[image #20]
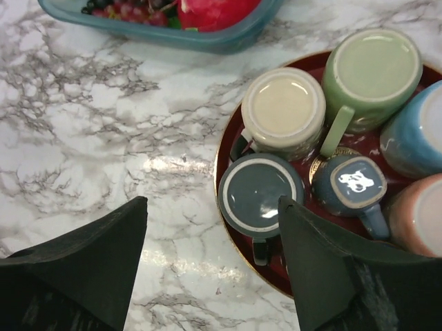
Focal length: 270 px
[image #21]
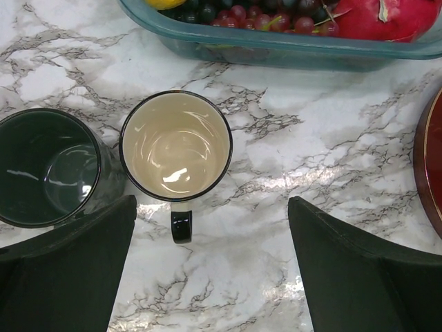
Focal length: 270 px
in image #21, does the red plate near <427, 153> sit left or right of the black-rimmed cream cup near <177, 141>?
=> right
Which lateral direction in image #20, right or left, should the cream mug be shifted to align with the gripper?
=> left
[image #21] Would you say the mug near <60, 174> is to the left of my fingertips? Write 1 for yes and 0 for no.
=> 1
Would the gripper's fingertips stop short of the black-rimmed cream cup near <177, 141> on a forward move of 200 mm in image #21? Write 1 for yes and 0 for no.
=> 0
